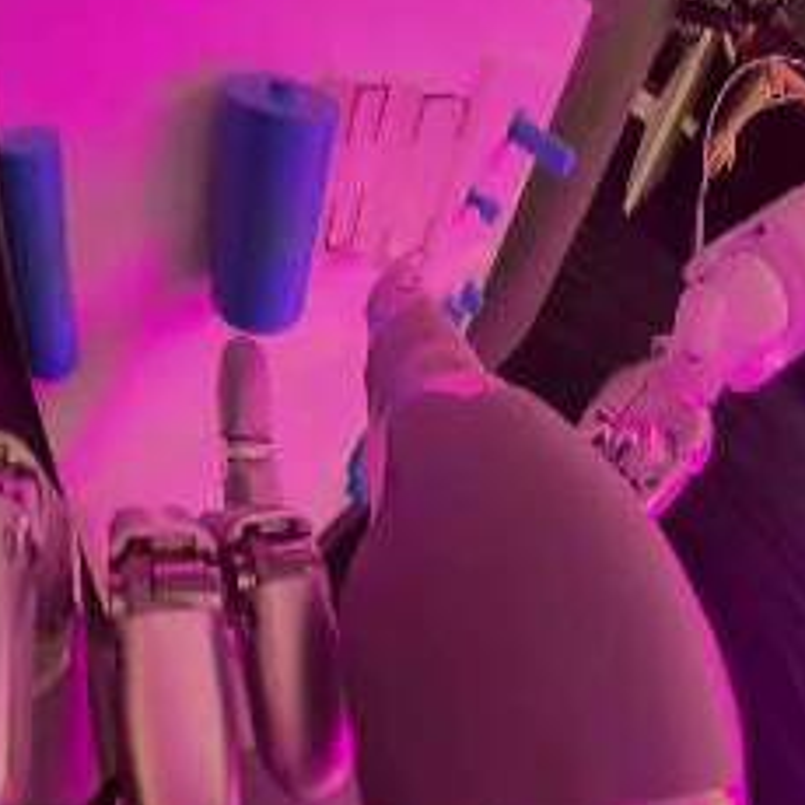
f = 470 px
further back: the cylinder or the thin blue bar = cylinder
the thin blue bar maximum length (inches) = 2.1
